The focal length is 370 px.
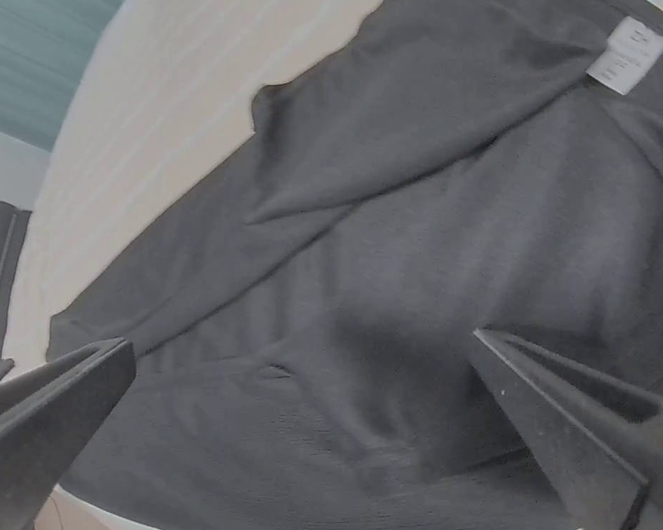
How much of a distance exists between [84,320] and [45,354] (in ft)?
0.751

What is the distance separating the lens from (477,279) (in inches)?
4.89

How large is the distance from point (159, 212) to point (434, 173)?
0.850ft

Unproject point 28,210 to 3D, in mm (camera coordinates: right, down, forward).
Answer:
(-1865, -225, 1828)

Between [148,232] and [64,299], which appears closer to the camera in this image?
[148,232]

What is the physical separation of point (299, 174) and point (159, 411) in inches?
7.11

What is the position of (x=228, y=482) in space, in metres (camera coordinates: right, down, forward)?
(-0.049, 0.115, 0.182)

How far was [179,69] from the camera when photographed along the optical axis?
378mm

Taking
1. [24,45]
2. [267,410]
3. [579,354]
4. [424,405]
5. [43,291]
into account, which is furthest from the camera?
[24,45]

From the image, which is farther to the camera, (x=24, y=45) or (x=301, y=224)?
(x=24, y=45)

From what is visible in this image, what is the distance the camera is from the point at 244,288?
0.207 metres

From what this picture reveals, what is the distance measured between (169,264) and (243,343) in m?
0.106

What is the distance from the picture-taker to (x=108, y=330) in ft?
1.015

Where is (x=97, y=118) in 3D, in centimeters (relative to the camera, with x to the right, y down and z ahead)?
(-48.6, -28.0, 62.6)

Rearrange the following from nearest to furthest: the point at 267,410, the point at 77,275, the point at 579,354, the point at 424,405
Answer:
1. the point at 579,354
2. the point at 424,405
3. the point at 267,410
4. the point at 77,275

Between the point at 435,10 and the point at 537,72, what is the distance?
6.6 centimetres

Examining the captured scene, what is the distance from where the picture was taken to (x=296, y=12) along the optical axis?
24.5 cm

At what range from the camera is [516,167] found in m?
0.121

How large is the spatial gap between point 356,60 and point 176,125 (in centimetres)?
23.3

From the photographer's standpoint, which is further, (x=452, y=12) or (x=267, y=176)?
(x=267, y=176)

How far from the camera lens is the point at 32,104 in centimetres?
164.1

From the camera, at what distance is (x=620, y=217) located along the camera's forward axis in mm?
99

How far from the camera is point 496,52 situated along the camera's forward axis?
5.10 inches
